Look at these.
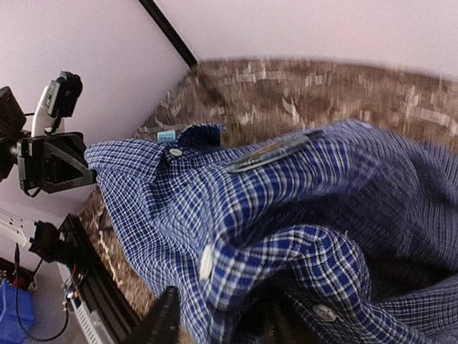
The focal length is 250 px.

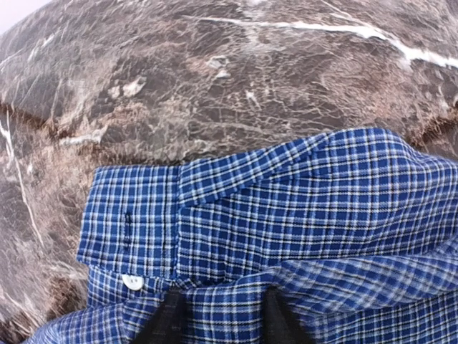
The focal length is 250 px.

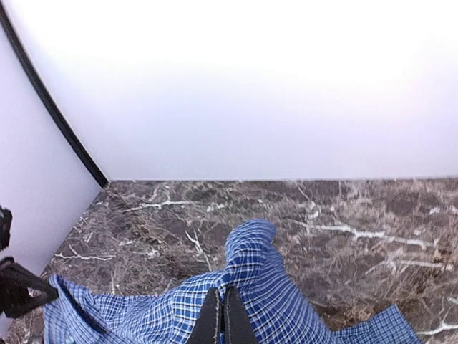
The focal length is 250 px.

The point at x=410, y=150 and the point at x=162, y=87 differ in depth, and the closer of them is the point at x=410, y=150.
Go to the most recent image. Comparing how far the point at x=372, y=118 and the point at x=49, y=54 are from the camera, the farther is the point at x=49, y=54.
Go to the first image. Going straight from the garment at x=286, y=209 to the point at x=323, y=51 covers 568 millimeters.
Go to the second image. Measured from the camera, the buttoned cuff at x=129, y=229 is 110 millimeters away.
